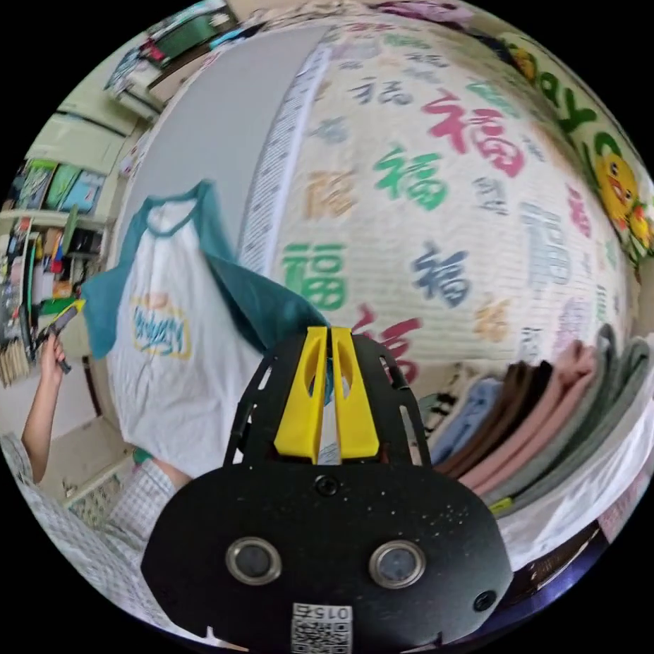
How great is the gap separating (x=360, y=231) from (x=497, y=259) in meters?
0.23

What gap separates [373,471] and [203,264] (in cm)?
38.4

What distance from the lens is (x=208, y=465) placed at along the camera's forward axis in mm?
361

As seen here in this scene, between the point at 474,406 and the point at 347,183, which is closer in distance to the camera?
the point at 474,406

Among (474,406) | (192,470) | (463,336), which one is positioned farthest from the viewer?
(192,470)

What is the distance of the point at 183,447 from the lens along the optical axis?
0.37 metres

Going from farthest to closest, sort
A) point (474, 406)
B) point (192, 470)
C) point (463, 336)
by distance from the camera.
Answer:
point (192, 470) > point (463, 336) > point (474, 406)

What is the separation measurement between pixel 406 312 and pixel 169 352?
1.492ft

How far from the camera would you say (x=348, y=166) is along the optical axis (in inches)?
10.24

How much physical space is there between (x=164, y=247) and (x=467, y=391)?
599 millimetres

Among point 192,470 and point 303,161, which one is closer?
point 303,161

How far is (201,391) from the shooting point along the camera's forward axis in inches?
13.22

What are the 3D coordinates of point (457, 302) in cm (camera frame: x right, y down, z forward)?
(19.4, -3.8, 25.8)

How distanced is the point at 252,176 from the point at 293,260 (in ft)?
0.59

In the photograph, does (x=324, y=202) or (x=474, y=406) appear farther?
(x=324, y=202)

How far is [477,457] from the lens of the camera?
177mm

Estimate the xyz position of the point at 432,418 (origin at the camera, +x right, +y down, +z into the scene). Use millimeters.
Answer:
(173, 149, 277)

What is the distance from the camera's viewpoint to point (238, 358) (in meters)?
0.32

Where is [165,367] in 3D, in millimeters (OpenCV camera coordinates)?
(-353, 85, 347)

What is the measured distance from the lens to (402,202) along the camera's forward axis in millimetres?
253

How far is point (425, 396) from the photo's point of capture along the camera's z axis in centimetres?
28.5

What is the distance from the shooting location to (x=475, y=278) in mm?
248

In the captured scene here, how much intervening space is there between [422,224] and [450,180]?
0.343 ft
